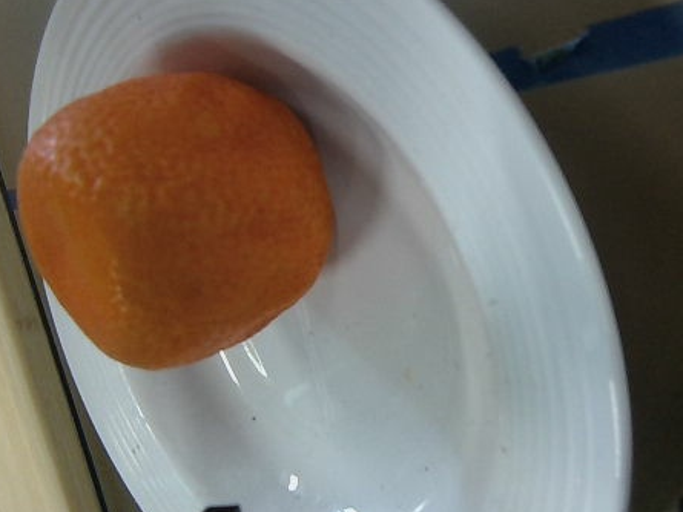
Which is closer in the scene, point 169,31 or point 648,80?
point 648,80

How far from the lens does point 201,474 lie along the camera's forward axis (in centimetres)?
25.6

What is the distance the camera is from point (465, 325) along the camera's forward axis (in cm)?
17.3

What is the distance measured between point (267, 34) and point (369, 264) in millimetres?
67

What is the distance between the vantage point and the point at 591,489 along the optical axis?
0.133 meters

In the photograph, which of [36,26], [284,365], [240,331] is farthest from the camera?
[36,26]

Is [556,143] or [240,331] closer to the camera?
[556,143]

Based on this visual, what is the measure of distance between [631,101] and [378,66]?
5.2 centimetres

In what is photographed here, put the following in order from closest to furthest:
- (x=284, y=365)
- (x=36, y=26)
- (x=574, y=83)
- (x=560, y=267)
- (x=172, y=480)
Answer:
(x=560, y=267)
(x=574, y=83)
(x=284, y=365)
(x=172, y=480)
(x=36, y=26)

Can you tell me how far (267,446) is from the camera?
0.811ft

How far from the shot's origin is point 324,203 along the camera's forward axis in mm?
183

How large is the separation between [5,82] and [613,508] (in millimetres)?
306

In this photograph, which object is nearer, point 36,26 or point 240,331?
point 240,331

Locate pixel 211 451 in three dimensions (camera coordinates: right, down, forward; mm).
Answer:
(-46, 69, 255)

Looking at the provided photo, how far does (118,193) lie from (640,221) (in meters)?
0.110

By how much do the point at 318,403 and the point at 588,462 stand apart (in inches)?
4.36

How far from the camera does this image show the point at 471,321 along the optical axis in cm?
17.0

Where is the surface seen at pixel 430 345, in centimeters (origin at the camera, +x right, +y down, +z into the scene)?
(2.4, 2.4, 18.8)

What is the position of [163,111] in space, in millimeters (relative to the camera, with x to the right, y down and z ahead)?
(-40, -32, 163)

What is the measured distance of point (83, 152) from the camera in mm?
158

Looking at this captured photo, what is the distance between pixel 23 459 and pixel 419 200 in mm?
336

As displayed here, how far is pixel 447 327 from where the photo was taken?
0.180m

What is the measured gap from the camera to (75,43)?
214mm
